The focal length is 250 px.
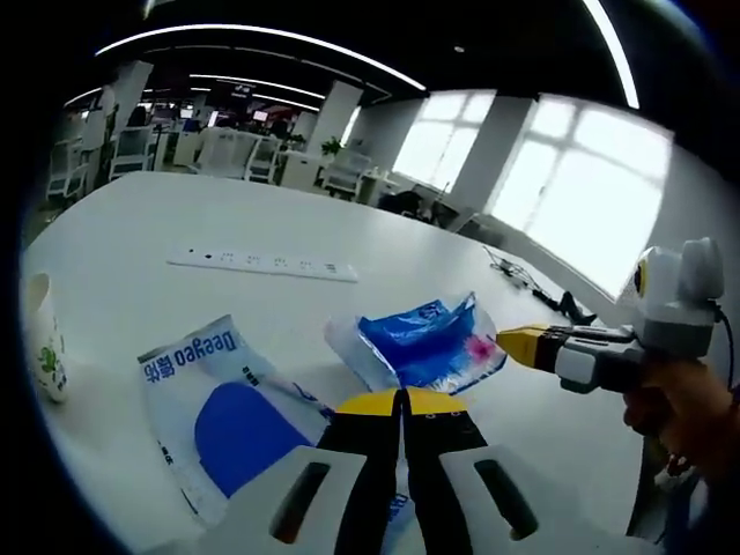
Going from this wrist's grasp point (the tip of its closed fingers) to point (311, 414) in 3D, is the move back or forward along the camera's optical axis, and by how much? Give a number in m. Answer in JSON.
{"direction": "forward", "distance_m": 0.035}

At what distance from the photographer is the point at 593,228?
157.5 centimetres

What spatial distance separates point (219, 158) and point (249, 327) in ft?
6.628

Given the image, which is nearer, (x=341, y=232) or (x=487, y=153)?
(x=341, y=232)

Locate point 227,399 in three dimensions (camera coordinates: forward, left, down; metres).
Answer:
(0.130, 0.118, 0.081)

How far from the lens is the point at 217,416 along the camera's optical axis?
0.376 feet

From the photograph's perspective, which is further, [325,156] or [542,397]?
[325,156]

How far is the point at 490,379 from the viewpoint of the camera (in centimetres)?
28.9

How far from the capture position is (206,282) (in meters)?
0.230

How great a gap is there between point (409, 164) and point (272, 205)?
12.315 ft

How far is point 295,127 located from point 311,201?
5.642 metres

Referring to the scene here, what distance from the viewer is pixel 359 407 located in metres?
0.091

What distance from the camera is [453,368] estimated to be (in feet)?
0.529

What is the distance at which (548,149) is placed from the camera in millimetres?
1904

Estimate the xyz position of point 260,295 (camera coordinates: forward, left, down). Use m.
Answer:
(0.260, 0.158, 0.012)

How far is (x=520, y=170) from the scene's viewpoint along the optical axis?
2205 mm

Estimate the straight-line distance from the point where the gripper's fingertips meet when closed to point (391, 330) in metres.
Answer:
0.044

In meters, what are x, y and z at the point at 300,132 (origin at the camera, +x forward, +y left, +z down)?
(4.696, 2.237, -3.641)

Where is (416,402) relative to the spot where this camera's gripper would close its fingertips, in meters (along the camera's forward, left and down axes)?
(-0.032, -0.012, -0.002)

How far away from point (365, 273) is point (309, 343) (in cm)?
20.8

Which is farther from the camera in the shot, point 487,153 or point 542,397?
point 487,153

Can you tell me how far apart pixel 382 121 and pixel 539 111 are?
368.5 centimetres

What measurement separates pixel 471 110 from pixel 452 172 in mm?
1084

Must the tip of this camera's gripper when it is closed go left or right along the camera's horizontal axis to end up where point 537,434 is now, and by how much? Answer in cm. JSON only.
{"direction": "right", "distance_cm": 17.7}

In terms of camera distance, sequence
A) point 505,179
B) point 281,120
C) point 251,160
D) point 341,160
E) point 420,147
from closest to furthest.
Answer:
point 251,160, point 505,179, point 341,160, point 420,147, point 281,120

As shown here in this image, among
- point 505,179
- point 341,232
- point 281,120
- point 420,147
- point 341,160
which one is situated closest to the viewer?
point 341,232

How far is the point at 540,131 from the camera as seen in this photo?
1953mm
